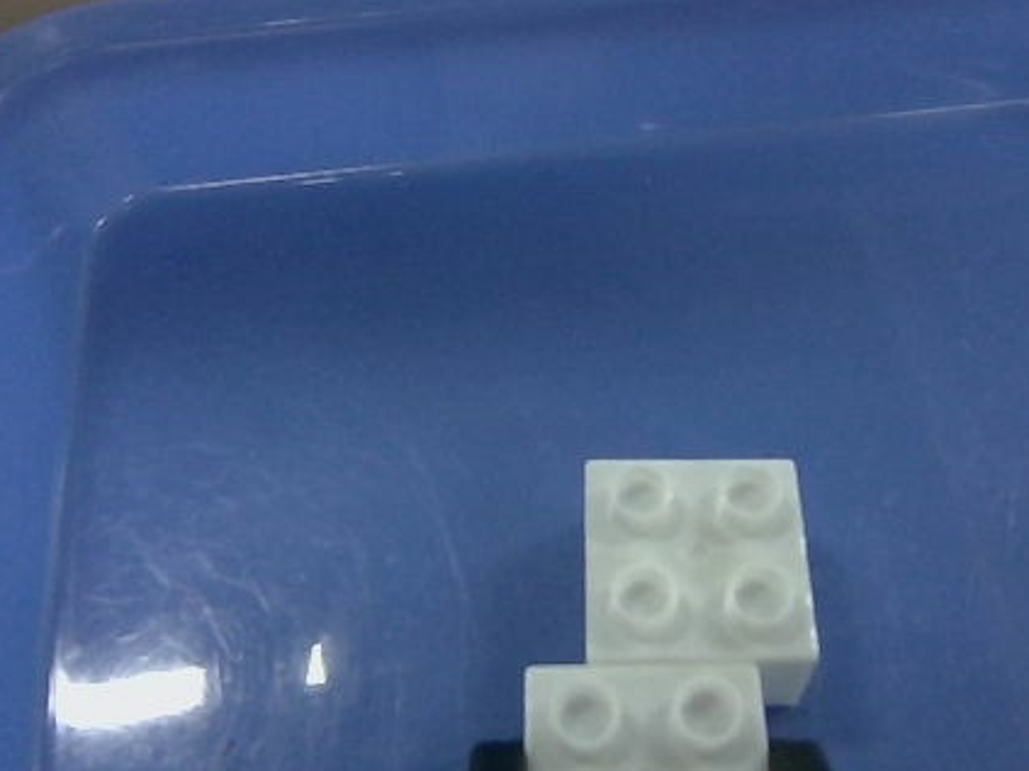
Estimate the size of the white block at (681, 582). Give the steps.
Physical span: about 3.2 cm
Endpoints: (587, 582), (808, 582)
Span in pixels = 808 - 587 = 221 px
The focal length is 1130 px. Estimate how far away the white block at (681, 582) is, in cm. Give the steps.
Distance from the camera = focal length * physical span / span in pixels = 1130 * 3.2 / 221 = 16.4 cm
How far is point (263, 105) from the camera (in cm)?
22.2
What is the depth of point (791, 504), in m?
0.168
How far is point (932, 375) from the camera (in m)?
0.205
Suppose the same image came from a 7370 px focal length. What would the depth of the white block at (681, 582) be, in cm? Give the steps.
Distance from the camera = focal length * physical span / span in pixels = 7370 * 3.2 / 221 = 106.7 cm
